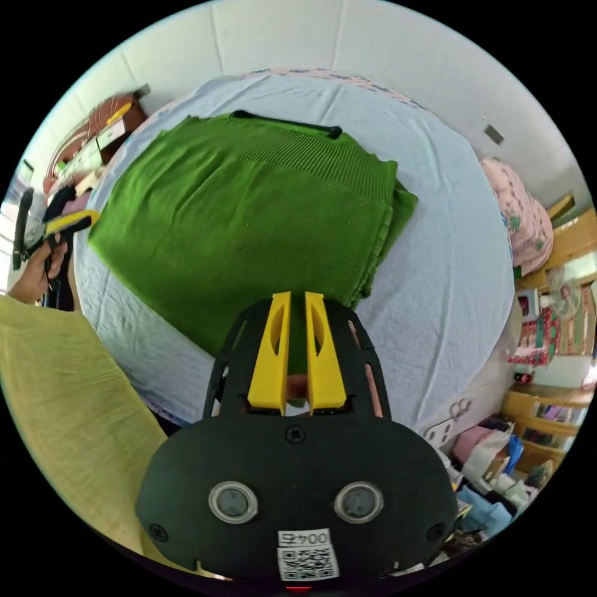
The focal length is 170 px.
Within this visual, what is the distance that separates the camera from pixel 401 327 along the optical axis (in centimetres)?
22.5

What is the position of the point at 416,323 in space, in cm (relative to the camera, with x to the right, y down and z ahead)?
(18.0, 3.2, 22.6)

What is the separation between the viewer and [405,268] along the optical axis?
23.3 centimetres

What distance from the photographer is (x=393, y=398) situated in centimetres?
21.4

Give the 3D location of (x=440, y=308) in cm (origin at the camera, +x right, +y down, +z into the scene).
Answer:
(23.7, 1.1, 23.0)

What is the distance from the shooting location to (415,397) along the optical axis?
215 millimetres

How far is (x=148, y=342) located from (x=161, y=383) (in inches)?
2.62

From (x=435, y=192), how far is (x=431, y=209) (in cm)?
6.7

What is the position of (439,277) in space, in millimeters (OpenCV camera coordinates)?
(242, -41, 236)

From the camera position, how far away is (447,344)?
222mm

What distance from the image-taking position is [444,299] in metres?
0.231

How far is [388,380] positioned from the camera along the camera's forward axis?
0.712 feet

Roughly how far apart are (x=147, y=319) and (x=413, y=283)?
42.4 centimetres

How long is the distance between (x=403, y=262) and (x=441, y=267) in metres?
0.087

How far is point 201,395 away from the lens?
20.6 centimetres

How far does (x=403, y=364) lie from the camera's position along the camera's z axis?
0.220 metres

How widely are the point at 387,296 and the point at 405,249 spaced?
0.087 meters

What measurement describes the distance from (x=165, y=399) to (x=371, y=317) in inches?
13.61
